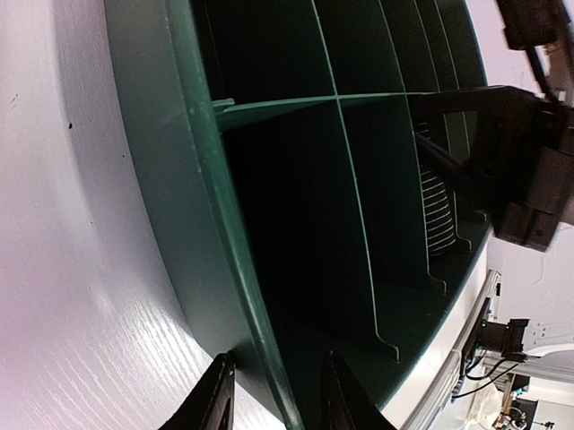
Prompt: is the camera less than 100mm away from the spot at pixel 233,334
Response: Yep

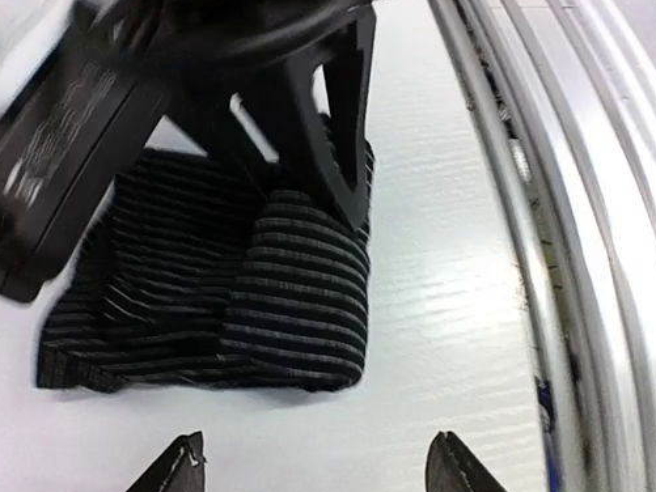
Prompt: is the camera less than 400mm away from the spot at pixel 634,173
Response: Yep

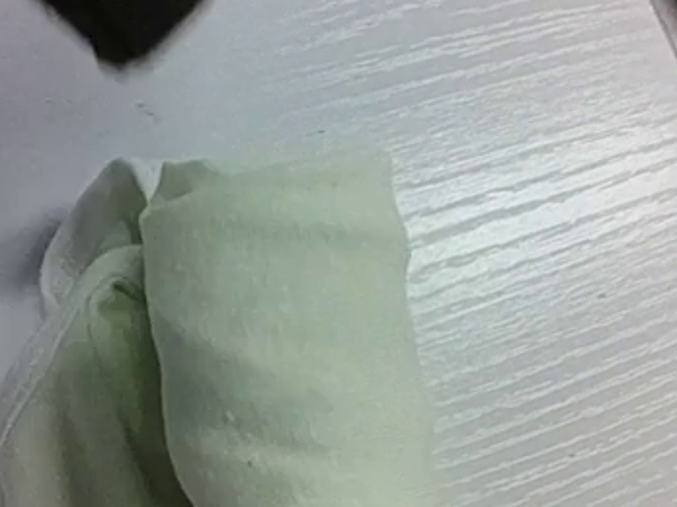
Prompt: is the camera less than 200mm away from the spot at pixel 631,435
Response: Yep

